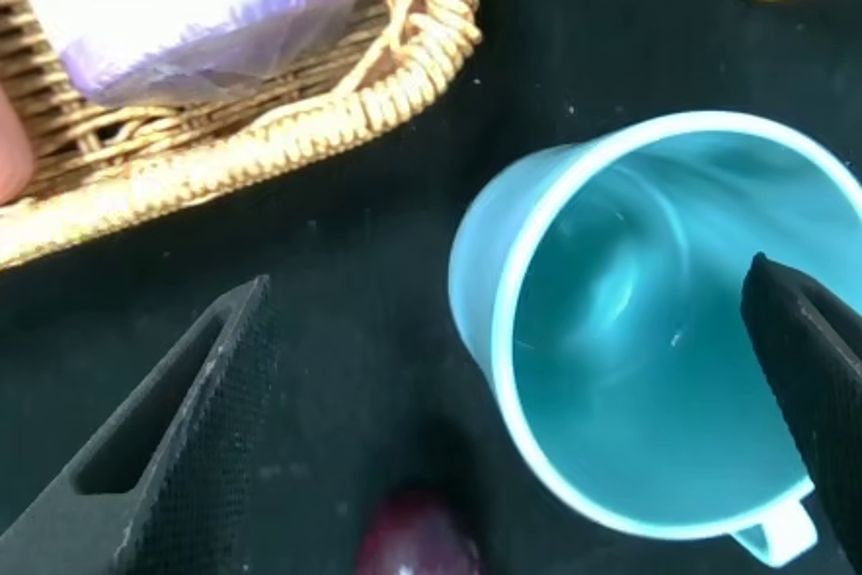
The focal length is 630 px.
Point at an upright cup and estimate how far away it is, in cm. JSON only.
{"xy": [677, 322], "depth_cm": 17.5}
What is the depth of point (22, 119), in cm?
16.7
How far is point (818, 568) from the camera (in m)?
0.249
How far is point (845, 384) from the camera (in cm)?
8.9
